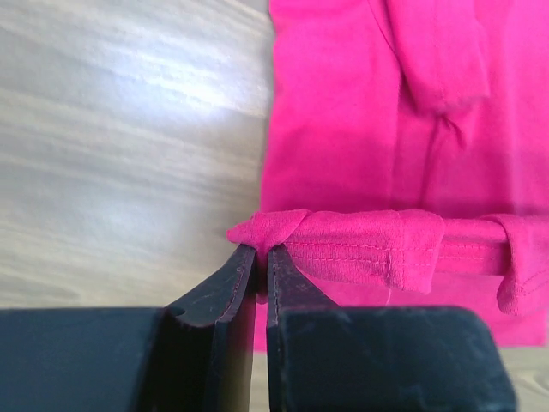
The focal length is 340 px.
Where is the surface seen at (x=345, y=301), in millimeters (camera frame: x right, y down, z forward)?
(44, 59, 218)

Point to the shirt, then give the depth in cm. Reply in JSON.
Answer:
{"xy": [343, 112], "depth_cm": 20.8}

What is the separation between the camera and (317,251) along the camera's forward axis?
14.5 cm

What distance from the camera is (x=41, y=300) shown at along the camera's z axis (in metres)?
0.223

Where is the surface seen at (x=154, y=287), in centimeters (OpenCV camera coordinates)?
(-8.4, 5.2, 22.9)

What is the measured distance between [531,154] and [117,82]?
27.4cm

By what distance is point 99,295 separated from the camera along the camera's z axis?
226 mm

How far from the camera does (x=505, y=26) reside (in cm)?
20.3

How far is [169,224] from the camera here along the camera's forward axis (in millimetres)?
220

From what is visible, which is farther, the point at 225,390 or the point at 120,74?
the point at 120,74

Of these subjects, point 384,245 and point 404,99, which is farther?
point 404,99

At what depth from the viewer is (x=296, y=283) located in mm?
94

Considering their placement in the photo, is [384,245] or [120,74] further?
[120,74]

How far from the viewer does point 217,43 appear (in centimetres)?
19.6

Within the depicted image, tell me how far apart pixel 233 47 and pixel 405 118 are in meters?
0.116

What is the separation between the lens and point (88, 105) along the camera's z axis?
0.646ft

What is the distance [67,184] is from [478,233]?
9.32 inches

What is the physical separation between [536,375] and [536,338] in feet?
0.186
